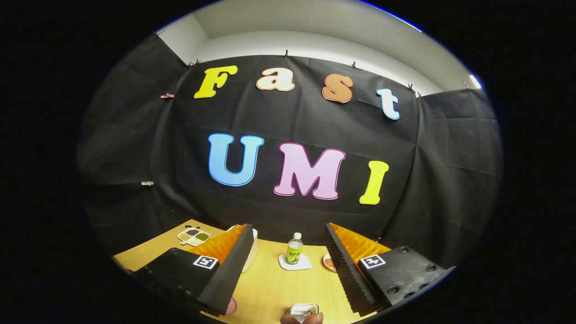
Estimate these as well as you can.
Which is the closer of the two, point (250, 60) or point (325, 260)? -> point (325, 260)
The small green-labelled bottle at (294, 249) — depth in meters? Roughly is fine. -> The small green-labelled bottle at (294, 249) sits about 0.51 meters away.
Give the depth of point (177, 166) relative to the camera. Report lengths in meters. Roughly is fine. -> 0.78 meters from the camera.
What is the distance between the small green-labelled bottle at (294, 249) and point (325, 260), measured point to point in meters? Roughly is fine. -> That's roughly 0.21 meters.
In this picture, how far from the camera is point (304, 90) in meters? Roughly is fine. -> The depth is 0.74 meters.
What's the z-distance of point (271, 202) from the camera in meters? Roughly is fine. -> Roughly 0.79 meters.
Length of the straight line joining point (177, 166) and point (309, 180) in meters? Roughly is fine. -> I'd say 0.87 meters.
